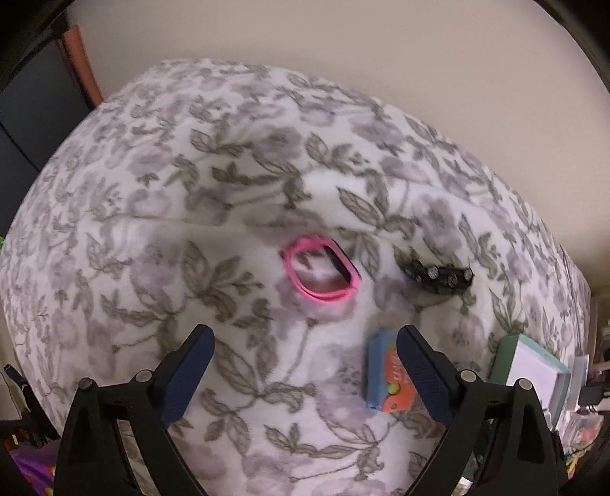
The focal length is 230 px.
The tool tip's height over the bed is 61 millimeters.
